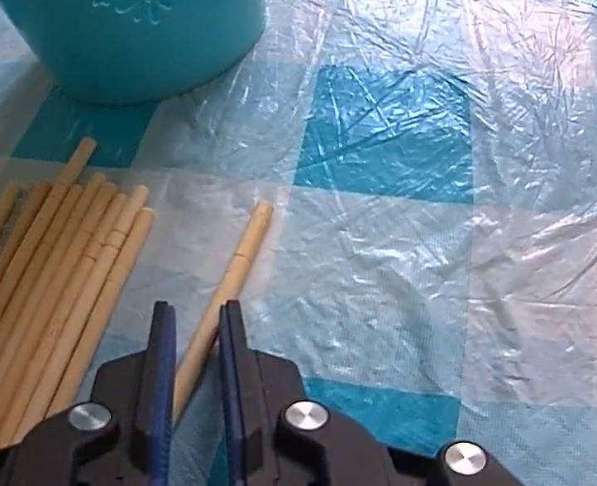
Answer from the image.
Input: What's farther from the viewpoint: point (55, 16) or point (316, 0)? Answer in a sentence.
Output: Out of point (55, 16) and point (316, 0), the one further from the camera is point (316, 0).
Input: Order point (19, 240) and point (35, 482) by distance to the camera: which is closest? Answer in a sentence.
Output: Out of point (19, 240) and point (35, 482), closest to the camera is point (35, 482).
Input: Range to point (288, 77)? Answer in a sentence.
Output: The distance between the lens and point (288, 77) is 17.7 centimeters.
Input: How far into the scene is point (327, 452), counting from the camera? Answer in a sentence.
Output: The z-distance from the camera to point (327, 452) is 7.4 centimeters.
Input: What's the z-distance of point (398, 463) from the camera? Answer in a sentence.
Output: Point (398, 463) lies at roughly 7.8 centimeters from the camera.
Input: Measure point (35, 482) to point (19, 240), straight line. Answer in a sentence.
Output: Taking depth into account, point (35, 482) and point (19, 240) are 11.0 centimeters apart.
